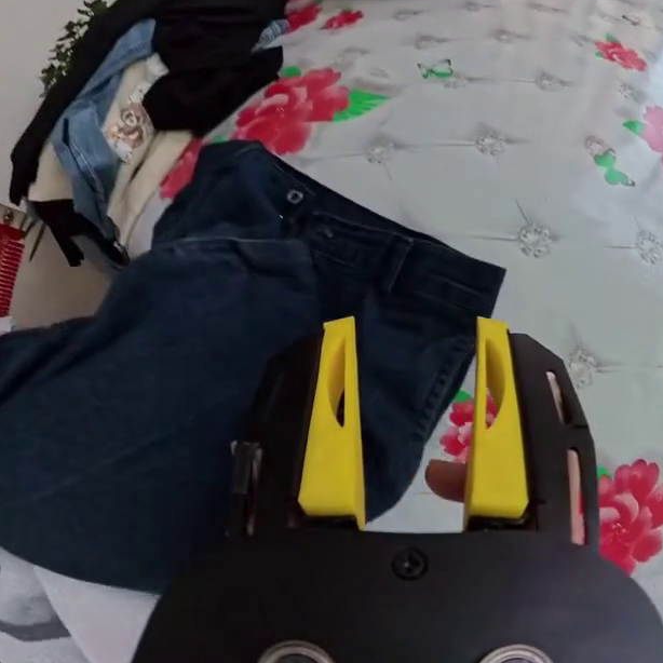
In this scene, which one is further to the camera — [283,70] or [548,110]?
[283,70]

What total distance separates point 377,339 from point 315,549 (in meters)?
0.227

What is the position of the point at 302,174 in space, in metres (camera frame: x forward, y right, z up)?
(0.350, -0.042, 0.192)

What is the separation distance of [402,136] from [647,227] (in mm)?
292

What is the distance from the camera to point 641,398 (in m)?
0.171

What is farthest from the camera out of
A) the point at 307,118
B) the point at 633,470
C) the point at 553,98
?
the point at 307,118

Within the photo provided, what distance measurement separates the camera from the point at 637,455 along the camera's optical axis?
0.166 m

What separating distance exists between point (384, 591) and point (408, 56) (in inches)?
21.35

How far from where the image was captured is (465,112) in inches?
10.89

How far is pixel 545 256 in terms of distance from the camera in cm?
22.6

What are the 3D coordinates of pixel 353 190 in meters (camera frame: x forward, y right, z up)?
(0.321, 0.020, 0.158)

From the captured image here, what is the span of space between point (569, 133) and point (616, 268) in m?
0.168

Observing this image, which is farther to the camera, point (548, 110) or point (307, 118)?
point (307, 118)

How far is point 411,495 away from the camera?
0.867 feet

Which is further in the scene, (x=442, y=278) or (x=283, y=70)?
(x=283, y=70)

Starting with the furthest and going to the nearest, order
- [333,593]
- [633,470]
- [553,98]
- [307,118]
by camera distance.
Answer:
[307,118] → [553,98] → [633,470] → [333,593]

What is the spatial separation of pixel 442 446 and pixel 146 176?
68.4cm

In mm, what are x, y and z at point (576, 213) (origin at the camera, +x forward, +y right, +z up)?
(215, 231, 118)

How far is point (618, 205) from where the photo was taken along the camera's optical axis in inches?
7.67

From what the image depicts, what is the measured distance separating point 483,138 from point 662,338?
0.282 m

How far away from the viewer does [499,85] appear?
0.864ft

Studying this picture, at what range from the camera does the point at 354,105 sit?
0.345m

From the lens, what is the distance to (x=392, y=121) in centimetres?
31.5
